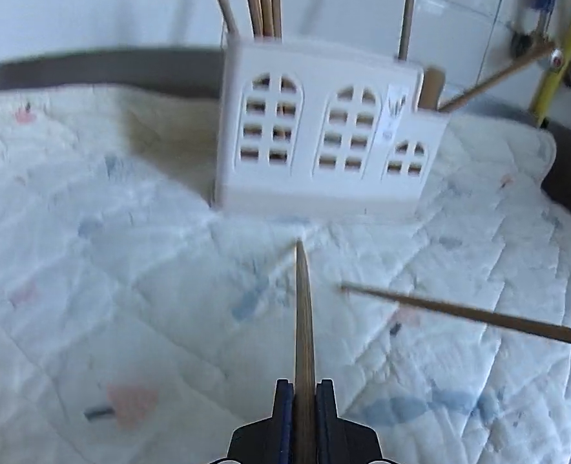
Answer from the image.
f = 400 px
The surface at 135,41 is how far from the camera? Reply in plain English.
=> The surface at 135,41 lies at roughly 38.6 centimeters from the camera.
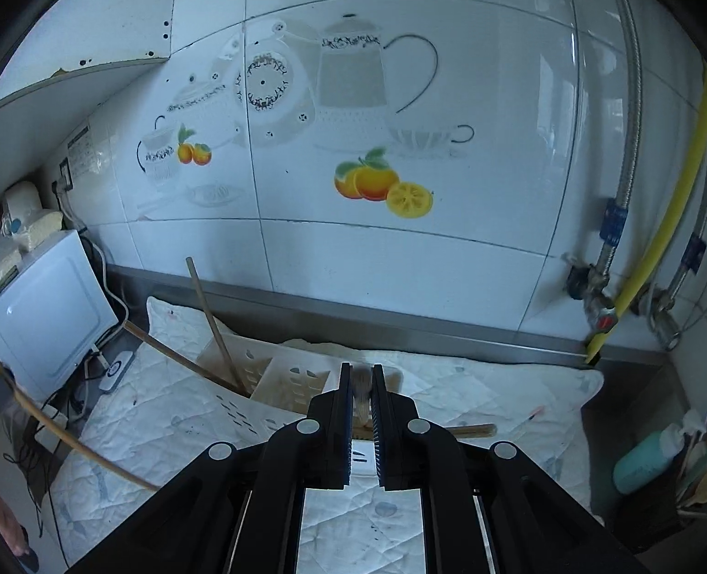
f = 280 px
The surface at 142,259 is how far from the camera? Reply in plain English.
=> The surface at 142,259 lies at roughly 44.8 centimeters from the camera.
